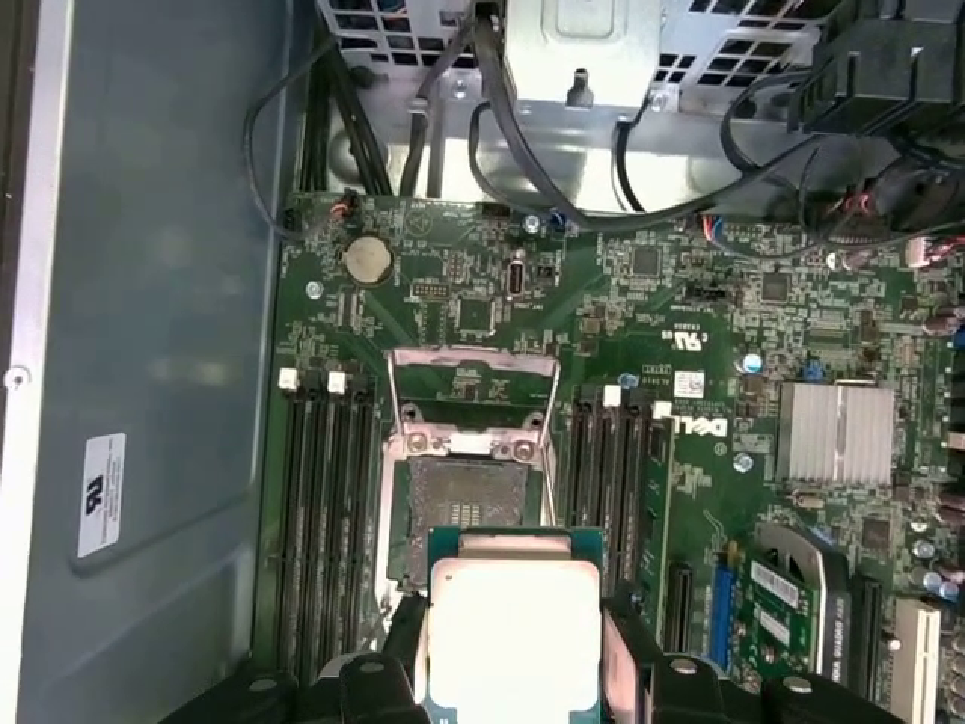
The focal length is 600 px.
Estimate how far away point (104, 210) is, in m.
0.145
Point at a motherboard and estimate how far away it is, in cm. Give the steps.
Position in the image: (718, 486)
Edges: (266, 433), (950, 480)
Apparent size = √((950 - 266)² + (480 - 433)²) = 686 px
Actual size ≈ 30.5 cm
Distance from the camera = focal length · actual size / apparent size = 600 · 30.5 / 686 = 26.7 cm
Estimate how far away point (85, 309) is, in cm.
14.2
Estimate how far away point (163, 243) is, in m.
0.175
